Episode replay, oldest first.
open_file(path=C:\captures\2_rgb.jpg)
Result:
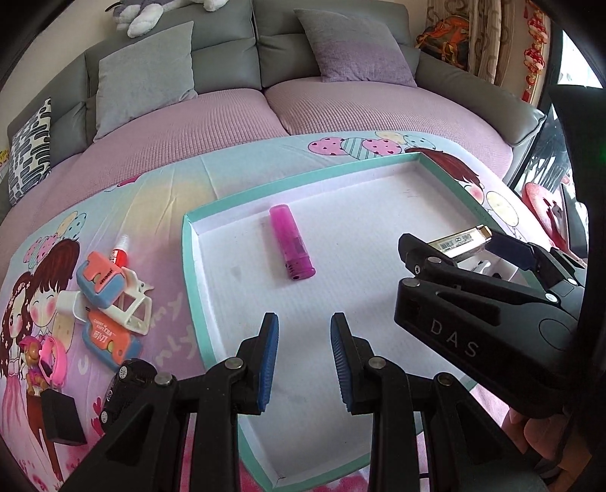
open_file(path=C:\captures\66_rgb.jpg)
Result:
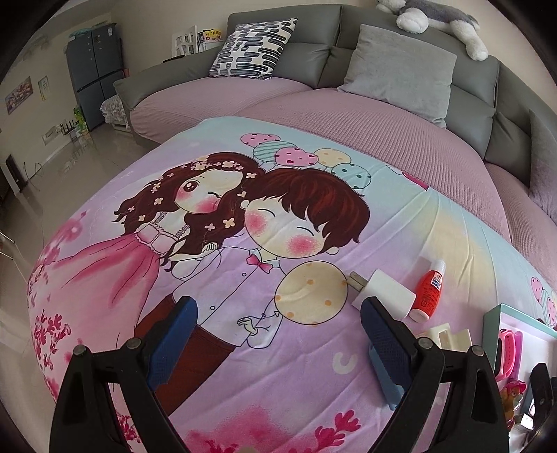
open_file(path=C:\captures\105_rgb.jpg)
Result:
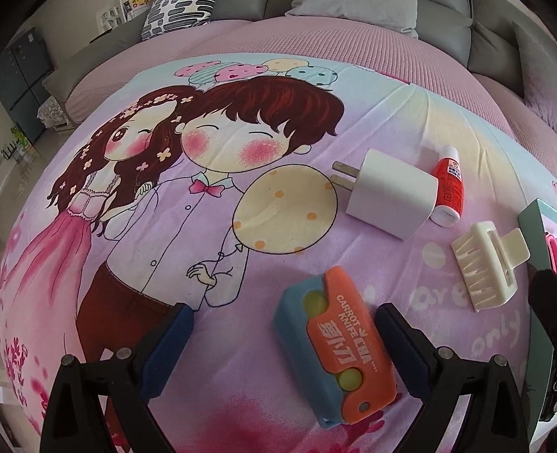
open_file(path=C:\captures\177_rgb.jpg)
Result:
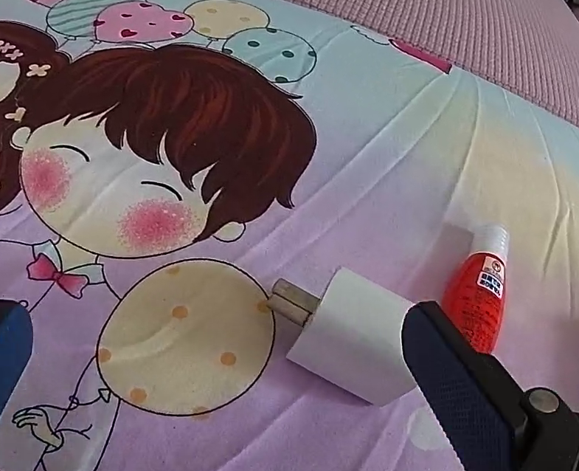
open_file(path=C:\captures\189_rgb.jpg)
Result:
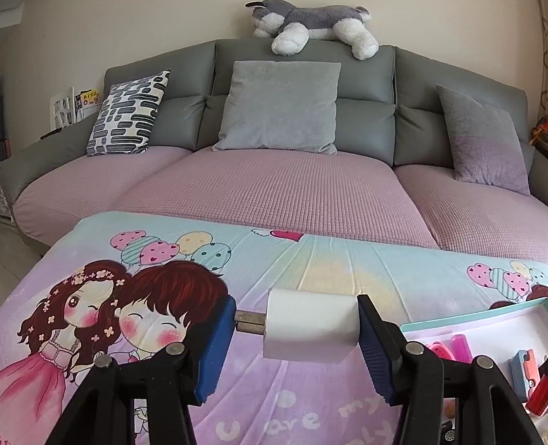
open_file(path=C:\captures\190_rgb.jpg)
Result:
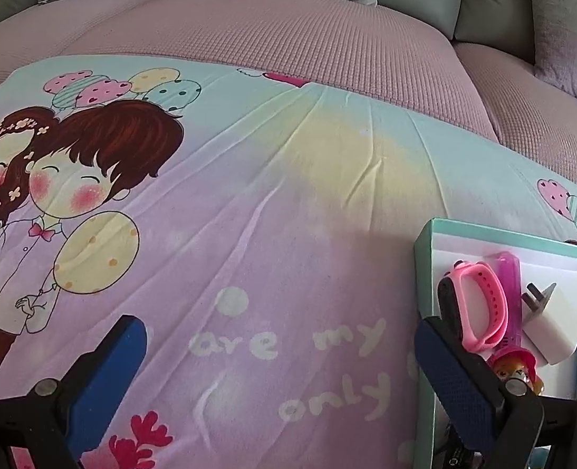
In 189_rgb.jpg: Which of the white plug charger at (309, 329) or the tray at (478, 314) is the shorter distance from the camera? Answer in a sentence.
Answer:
Of the white plug charger at (309, 329) and the tray at (478, 314), the shallower in depth is the white plug charger.
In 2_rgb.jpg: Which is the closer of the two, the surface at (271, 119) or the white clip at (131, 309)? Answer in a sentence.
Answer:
Comparing the surface at (271, 119) and the white clip at (131, 309), the smaller distance from the camera belongs to the white clip at (131, 309).
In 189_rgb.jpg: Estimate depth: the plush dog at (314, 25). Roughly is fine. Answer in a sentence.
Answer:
From where the picture was taken, the plush dog at (314, 25) is about 33in away.
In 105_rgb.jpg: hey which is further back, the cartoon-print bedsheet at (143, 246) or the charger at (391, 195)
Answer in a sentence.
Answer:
Between the charger at (391, 195) and the cartoon-print bedsheet at (143, 246), the one that lies farther from the camera is the cartoon-print bedsheet.
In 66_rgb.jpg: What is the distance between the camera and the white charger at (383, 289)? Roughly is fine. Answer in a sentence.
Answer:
From the lens, the white charger at (383, 289) is about 6in away.
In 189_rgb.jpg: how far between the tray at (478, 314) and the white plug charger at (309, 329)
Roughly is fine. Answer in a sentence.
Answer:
The segment joining the tray at (478, 314) and the white plug charger at (309, 329) has a length of 10in.
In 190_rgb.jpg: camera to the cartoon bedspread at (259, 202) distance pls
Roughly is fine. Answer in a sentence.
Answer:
The distance between the lens and the cartoon bedspread at (259, 202) is 9in.
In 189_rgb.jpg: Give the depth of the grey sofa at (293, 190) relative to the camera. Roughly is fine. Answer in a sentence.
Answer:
The grey sofa at (293, 190) is at a depth of 21in.
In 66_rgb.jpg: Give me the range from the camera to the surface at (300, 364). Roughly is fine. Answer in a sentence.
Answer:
The distance from the camera to the surface at (300, 364) is 6in.
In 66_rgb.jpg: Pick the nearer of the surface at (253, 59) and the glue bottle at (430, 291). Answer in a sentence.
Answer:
Comparing the surface at (253, 59) and the glue bottle at (430, 291), the smaller distance from the camera belongs to the glue bottle at (430, 291).
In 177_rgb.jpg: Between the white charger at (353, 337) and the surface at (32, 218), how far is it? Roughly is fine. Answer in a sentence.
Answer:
A string stretched from the surface at (32, 218) to the white charger at (353, 337) would measure 5in.
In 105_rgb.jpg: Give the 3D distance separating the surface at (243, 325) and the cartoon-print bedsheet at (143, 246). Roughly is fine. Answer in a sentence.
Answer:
As the crow flies, the surface at (243, 325) to the cartoon-print bedsheet at (143, 246) is 3in.
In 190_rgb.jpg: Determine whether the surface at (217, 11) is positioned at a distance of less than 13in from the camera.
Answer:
no
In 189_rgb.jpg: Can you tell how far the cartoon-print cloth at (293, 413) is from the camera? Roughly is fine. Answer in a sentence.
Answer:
The cartoon-print cloth at (293, 413) appears at a camera distance of 7in.
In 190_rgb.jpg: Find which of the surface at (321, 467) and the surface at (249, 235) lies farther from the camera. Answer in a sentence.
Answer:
Of the surface at (321, 467) and the surface at (249, 235), the one with the larger depth is the surface at (249, 235).
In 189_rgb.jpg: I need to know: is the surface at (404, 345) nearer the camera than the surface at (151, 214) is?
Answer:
yes
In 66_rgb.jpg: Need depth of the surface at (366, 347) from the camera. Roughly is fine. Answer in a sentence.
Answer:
Relative to the camera, the surface at (366, 347) sits at a depth of 6in.
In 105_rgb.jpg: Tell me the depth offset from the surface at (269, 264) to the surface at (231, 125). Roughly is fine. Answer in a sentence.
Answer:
The front-to-back separation from the surface at (269, 264) back to the surface at (231, 125) is 2in.
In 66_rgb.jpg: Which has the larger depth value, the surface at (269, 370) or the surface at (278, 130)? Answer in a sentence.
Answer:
Looking at the surface at (269, 370) and the surface at (278, 130), the one further back is the surface at (278, 130).
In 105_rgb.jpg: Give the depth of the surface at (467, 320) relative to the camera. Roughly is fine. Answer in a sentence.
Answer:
Relative to the camera, the surface at (467, 320) sits at a depth of 4in.
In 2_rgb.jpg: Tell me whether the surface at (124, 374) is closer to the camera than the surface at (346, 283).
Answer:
yes
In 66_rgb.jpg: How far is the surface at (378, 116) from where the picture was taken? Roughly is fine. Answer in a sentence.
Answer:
The picture puts the surface at (378, 116) at a depth of 18in.
